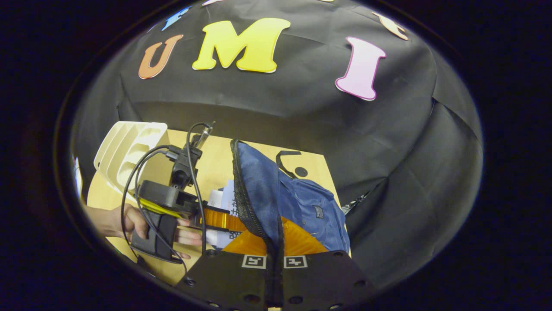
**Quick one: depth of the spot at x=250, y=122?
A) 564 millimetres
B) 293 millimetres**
A)

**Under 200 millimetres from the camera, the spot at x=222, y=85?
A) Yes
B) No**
B)

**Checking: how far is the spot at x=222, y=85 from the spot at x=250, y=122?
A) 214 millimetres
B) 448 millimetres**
A)

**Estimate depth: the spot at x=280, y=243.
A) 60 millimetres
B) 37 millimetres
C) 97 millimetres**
C)

